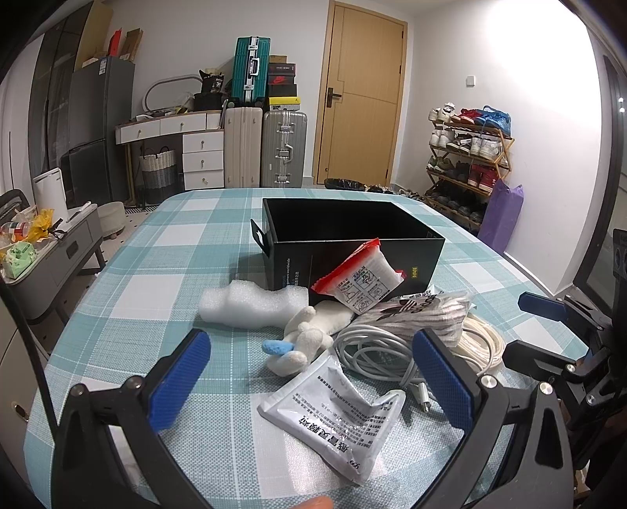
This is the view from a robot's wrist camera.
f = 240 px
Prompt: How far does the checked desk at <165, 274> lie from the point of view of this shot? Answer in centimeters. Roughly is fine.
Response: roughly 25 centimeters

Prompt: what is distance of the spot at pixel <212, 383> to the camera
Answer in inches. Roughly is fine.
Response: roughly 6 inches

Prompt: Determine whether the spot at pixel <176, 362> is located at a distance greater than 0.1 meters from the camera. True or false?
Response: false

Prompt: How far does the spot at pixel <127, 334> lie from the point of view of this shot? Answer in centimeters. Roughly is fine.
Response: roughly 17 centimeters

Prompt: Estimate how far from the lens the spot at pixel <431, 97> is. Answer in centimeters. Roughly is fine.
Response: roughly 173 centimeters

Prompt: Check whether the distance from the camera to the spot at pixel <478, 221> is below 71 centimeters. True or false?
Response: false

